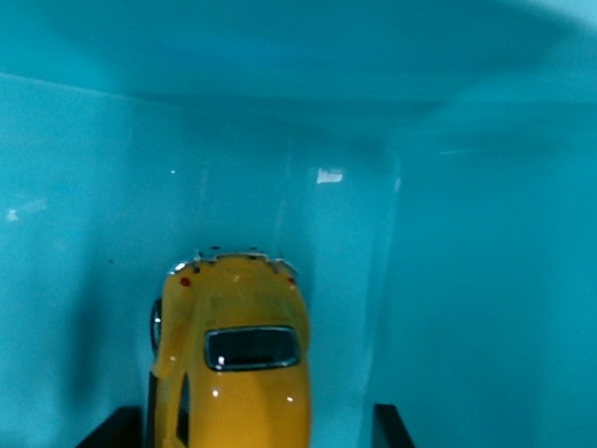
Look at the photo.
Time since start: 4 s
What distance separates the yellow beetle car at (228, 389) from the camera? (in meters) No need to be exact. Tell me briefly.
The camera sees the yellow beetle car at (228, 389) at a depth of 0.11 meters.
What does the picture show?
A small toy car sits inside a smooth plastic bin, with dark gripper tips at the bottom edge.
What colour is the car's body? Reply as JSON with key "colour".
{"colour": "yellow"}
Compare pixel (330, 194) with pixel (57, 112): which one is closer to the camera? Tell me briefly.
Checking pixel (330, 194) against pixel (57, 112), the one with less depth is pixel (57, 112).
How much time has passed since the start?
4 seconds have passed since the start.
